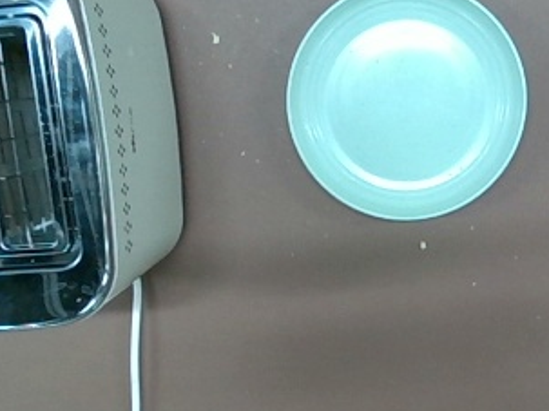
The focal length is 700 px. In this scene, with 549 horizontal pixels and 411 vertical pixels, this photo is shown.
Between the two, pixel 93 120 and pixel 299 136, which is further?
pixel 299 136

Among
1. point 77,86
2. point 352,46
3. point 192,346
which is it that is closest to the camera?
point 77,86

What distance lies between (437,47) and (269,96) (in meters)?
0.150

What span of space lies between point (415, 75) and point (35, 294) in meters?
0.336

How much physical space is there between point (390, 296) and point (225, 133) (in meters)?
0.206

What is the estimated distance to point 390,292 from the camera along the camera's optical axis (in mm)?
626

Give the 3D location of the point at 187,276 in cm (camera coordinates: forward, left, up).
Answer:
(65.2, 7.6, -6.4)

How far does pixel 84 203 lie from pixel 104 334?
246mm

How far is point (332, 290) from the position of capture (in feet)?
2.081

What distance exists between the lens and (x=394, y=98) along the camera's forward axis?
58.9cm

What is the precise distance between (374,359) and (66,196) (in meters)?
0.320

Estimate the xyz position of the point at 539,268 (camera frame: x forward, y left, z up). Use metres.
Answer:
(0.602, -0.236, -0.057)

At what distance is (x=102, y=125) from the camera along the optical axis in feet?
1.510

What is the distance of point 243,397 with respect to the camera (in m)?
0.666

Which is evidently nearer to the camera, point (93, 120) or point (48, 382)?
point (93, 120)

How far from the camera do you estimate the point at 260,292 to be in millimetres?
645

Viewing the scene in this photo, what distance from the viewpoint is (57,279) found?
472 mm

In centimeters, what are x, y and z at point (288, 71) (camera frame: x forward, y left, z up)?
(60.6, -1.4, 11.5)

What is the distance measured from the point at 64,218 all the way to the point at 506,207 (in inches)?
14.16

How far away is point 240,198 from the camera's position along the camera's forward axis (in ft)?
2.073

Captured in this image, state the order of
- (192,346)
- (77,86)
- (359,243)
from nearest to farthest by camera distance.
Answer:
1. (77,86)
2. (359,243)
3. (192,346)

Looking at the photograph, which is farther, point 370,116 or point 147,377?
point 147,377

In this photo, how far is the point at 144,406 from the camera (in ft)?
2.238
